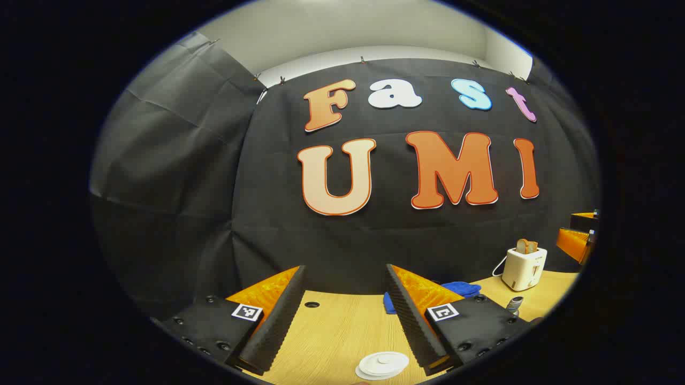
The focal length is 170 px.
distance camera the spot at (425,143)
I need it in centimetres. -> Roughly 54.2 cm.
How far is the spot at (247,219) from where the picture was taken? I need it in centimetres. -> Roughly 65.1 cm.
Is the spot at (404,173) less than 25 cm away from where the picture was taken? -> No.
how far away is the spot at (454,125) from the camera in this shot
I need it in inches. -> Roughly 20.9 in.
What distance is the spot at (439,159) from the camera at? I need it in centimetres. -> Roughly 52.3 cm.
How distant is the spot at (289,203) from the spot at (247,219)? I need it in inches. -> Roughly 8.4 in.
